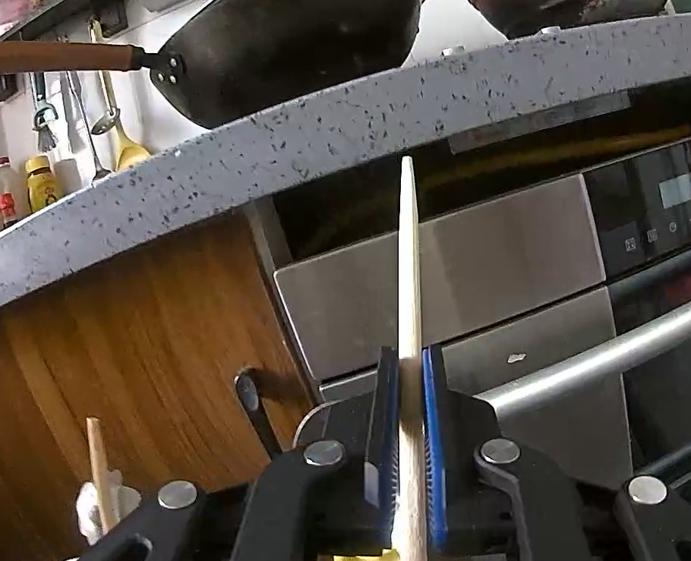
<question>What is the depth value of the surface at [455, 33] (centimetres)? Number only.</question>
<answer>75</answer>
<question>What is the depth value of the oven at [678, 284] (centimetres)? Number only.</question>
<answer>27</answer>
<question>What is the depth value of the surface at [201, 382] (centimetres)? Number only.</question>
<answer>28</answer>
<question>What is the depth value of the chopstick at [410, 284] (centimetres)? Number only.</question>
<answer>14</answer>
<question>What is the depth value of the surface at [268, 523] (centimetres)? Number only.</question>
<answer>7</answer>
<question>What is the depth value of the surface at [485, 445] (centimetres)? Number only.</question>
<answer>8</answer>
